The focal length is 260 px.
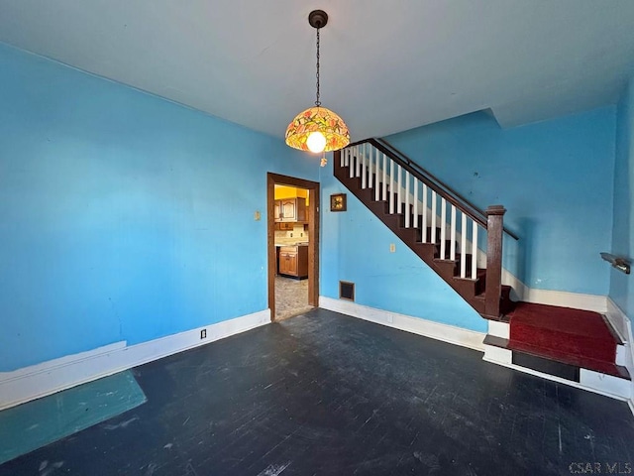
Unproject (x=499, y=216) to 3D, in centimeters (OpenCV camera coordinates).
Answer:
(187, -22, 263)

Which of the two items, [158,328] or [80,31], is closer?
[80,31]

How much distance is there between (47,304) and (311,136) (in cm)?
245

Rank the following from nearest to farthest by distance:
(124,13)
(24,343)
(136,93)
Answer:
(124,13) → (24,343) → (136,93)

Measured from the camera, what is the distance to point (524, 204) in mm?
3240

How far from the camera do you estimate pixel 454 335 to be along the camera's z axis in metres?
3.04

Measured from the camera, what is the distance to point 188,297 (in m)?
2.84

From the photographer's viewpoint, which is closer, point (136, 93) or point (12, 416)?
point (12, 416)

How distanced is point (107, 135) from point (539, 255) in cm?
483

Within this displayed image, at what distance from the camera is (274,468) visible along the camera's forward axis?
56.2 inches

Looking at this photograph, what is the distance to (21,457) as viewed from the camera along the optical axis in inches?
58.1

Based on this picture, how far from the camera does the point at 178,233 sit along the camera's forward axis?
2.76m

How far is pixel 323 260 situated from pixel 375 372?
87.7 inches

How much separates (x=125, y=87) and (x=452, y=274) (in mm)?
3897

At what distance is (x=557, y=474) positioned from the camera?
1.39 meters

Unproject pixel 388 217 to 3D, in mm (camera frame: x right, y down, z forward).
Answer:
(1011, -286, 3605)

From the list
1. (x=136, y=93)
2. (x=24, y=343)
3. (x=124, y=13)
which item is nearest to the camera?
(x=124, y=13)

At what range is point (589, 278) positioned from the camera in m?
2.89

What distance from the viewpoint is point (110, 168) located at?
2.31m

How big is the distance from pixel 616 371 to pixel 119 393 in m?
4.03

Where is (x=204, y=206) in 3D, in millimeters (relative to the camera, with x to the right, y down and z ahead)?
(-1302, -361, 2967)

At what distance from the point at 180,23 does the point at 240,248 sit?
2.27 meters

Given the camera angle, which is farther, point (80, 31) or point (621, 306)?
point (621, 306)
